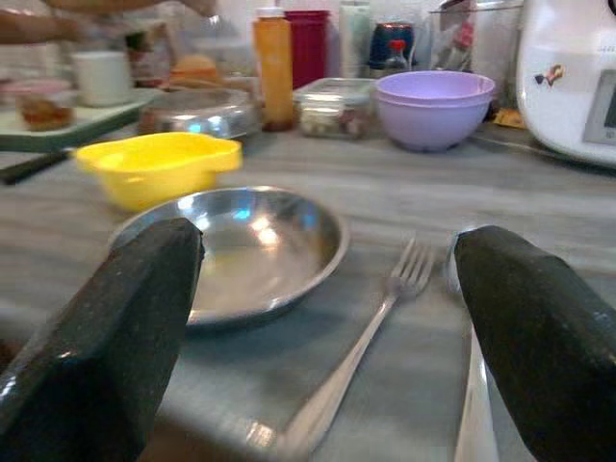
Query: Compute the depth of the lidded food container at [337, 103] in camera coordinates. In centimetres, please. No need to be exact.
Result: I'd say 50cm.
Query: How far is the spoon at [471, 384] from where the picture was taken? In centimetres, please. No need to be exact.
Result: About 18cm.
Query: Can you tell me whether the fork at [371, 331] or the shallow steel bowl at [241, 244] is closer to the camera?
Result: Closer: the fork
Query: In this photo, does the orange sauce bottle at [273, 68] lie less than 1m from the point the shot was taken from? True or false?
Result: true
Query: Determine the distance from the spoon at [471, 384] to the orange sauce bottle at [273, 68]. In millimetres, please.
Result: That's roughly 477mm.
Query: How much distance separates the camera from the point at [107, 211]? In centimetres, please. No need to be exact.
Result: 36cm, roughly.
